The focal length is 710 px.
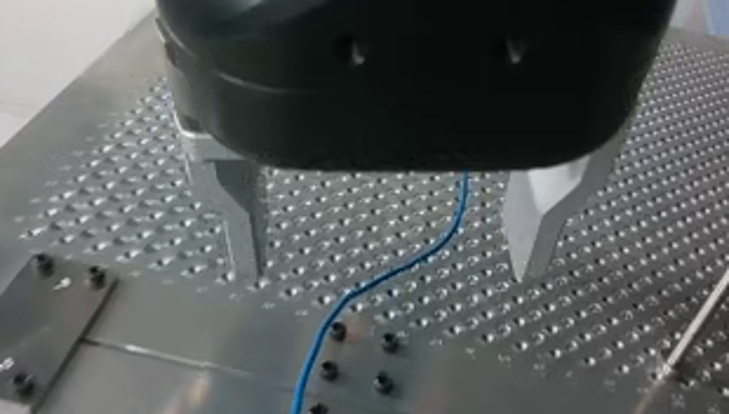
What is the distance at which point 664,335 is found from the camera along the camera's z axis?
17.96 inches

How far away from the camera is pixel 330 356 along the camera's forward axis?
390 millimetres

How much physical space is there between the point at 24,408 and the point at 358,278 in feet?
0.664

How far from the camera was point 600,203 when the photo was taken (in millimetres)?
570

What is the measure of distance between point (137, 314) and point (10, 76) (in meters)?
1.496

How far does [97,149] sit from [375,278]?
0.732 feet

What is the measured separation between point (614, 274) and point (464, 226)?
0.107 m

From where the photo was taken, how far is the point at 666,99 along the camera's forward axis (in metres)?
0.761

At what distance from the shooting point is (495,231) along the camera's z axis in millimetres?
514

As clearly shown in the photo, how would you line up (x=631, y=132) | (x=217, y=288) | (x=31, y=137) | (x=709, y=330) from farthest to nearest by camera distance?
(x=631, y=132), (x=31, y=137), (x=709, y=330), (x=217, y=288)

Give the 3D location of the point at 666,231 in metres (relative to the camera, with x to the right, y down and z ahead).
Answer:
(0.229, 0.019, 0.555)

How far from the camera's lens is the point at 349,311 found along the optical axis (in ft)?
1.379

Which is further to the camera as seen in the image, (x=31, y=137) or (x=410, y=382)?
(x=31, y=137)

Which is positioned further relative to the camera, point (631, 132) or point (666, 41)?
point (666, 41)

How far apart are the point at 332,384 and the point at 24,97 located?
1.572m

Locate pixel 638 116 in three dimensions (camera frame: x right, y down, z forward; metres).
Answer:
(0.267, -0.088, 0.716)

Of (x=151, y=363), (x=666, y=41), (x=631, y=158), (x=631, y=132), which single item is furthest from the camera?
(x=666, y=41)

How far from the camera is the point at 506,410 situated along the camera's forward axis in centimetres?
38.3

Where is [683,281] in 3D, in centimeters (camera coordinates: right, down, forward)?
(22.2, 5.2, 51.0)

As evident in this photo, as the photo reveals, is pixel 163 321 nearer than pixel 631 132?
Yes

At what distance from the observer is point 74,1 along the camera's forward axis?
5.018ft

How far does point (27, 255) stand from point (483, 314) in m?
0.275

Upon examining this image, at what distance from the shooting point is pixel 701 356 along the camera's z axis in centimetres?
44.6
